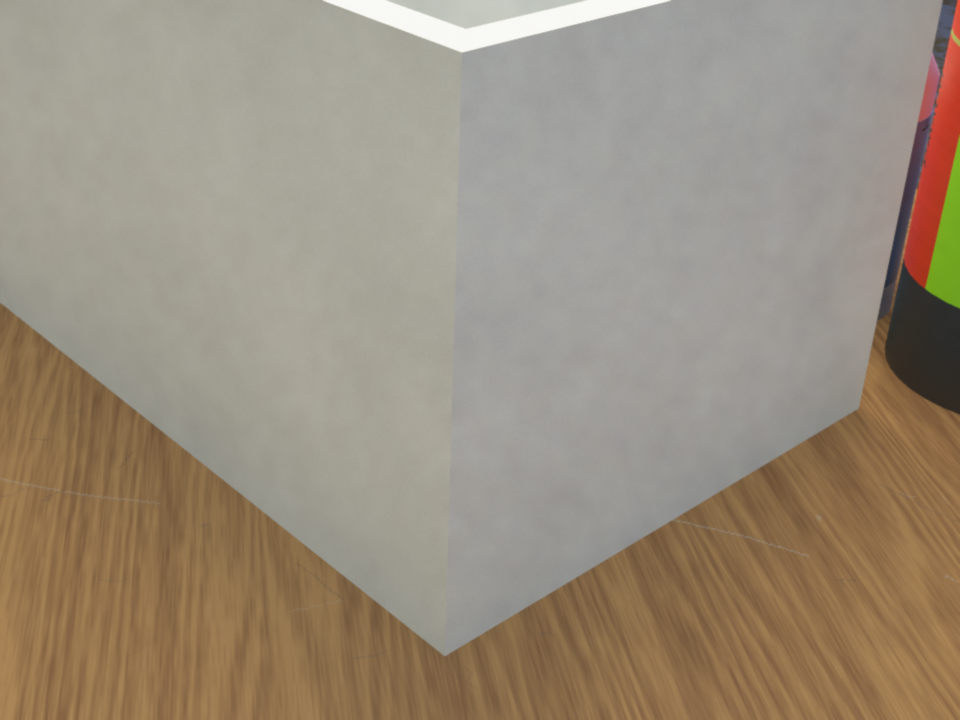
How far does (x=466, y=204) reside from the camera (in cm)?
30.9

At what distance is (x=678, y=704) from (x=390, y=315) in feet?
0.423

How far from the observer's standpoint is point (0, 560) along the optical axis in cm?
40.4

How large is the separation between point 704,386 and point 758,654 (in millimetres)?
82

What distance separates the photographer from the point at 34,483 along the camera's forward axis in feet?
1.436

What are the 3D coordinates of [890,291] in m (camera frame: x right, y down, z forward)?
(0.166, -0.028, 0.552)

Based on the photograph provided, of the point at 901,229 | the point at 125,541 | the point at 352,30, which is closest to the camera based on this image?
the point at 352,30

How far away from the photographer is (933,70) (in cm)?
50.9

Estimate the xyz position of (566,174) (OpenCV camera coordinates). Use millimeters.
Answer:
(21, -45, 329)

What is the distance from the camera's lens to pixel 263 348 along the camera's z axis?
15.54 inches

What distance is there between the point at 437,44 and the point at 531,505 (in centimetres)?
13.7

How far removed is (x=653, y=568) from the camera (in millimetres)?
411

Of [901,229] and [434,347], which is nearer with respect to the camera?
[434,347]

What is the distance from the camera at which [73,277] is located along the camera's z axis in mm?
480

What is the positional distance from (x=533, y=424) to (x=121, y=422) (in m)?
0.176

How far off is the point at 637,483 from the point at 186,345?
0.484ft

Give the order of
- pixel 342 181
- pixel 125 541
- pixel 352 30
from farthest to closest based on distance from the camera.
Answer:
pixel 125 541, pixel 342 181, pixel 352 30

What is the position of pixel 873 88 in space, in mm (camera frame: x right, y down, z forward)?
(119, -82, 412)

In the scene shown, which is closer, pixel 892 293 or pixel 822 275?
pixel 822 275

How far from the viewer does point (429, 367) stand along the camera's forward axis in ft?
1.102

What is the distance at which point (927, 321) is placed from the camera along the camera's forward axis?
0.492 m

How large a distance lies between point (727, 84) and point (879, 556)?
0.515 ft
